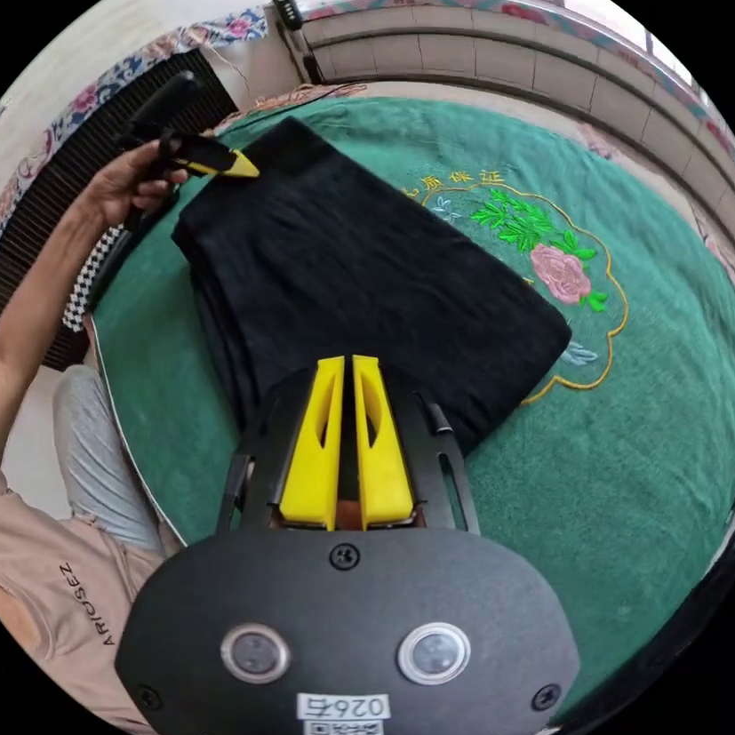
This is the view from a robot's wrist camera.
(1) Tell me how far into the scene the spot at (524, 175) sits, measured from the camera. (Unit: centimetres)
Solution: It's about 22.9 centimetres away.
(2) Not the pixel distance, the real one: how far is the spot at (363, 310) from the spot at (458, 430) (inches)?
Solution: That's roughly 4.4 inches.
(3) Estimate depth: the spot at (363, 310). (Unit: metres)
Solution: It's 0.190 metres away.
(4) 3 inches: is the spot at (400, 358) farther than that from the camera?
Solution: yes
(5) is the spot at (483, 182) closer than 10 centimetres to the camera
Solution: no
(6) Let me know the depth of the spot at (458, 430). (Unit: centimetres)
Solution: Approximately 15.4 centimetres.
